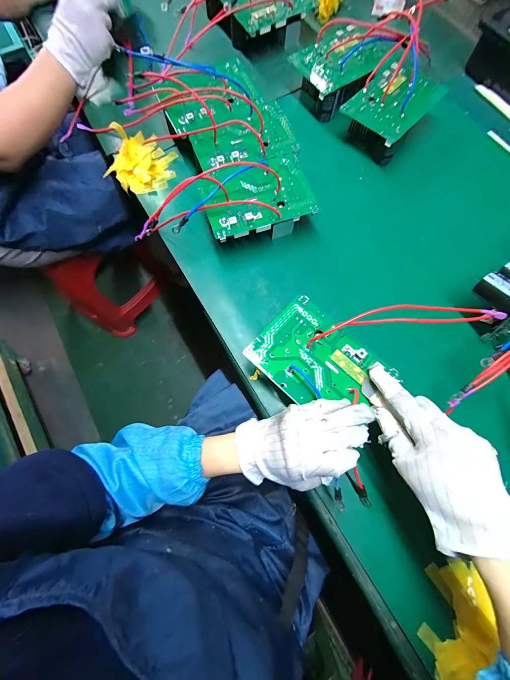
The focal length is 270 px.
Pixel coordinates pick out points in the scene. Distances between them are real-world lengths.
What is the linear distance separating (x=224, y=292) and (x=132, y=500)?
0.30 m

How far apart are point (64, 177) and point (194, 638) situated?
2.623 ft

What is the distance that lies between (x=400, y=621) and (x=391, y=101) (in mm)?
730

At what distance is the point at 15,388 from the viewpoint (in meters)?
1.04

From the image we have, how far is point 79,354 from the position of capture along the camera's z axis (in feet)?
3.75

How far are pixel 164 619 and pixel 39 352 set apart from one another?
196.1cm

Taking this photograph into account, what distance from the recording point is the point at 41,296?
1.54 meters

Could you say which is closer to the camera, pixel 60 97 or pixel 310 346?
pixel 310 346

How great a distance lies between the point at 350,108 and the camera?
0.46 m

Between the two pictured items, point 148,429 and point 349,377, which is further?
point 148,429

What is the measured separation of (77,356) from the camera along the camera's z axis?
3.741ft

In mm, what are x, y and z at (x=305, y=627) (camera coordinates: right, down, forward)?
(68, 390, 374)

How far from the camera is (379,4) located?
0.59m

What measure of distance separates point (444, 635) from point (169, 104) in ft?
2.65

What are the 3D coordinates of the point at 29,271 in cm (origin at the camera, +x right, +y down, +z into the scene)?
(-118.6, -35.8, 144.8)

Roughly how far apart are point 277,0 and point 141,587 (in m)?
0.88

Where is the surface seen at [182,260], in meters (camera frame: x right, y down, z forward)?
(-0.117, -0.127, 0.440)

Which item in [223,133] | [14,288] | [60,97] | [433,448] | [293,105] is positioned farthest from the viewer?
[14,288]

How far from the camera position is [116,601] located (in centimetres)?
16.3

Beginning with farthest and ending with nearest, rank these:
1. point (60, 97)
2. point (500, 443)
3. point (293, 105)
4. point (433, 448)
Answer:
1. point (293, 105)
2. point (60, 97)
3. point (500, 443)
4. point (433, 448)

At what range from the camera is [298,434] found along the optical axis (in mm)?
287

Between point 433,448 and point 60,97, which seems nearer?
point 433,448

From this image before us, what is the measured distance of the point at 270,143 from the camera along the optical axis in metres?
0.43
